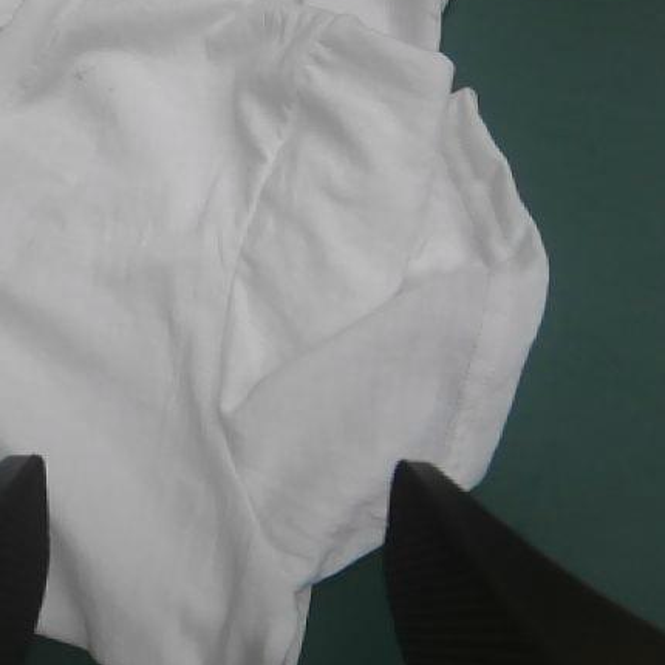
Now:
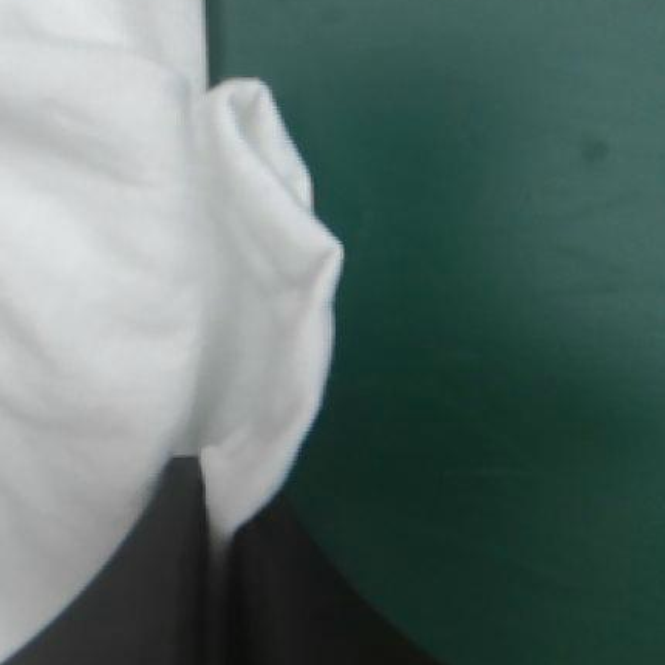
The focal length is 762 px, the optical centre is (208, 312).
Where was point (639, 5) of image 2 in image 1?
[616, 89]
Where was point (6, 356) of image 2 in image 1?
[309, 193]
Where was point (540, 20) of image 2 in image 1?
[577, 89]
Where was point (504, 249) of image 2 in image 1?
[554, 180]
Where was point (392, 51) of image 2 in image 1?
[514, 91]
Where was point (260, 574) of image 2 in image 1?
on the gripper
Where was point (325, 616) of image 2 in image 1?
on the gripper
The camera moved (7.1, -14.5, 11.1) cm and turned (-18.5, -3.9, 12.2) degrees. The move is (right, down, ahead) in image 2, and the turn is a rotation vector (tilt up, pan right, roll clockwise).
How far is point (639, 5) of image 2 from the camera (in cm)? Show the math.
Same point in image 1: (616, 89)
Lens distortion: small
Without the rotation = (616, 89) rotated by (18.5, 3.9, -12.2) degrees = (674, -351)
Disparity in y = -351 - 5 = -356 px
Pixels from centre = -351 - 312 = -663 px
Depth = (focal length · move down - pixels from centre · move ahead) / disparity = (762 · (-14.5) - (-663) · 11.1) / (-356) = (-11049 - (-7359.3)) / (-356) = -3689.7 / (-356) = 10.4 cm
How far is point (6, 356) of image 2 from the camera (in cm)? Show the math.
Same point in image 1: (309, 193)
Lens distortion: small
Without the rotation = (309, 193) rotated by (18.5, 3.9, -12.2) degrees = (318, -112)
Disparity in y = -112 - 356 = -468 px
Pixels from centre = -112 - 312 = -424 px
Depth = (focal length · move down - pixels from centre · move ahead) / disparity = (762 · (-14.5) - (-424) · 11.1) / (-468) = (-11049 - (-4706.4)) / (-468) = -6342.6 / (-468) = 13.6 cm
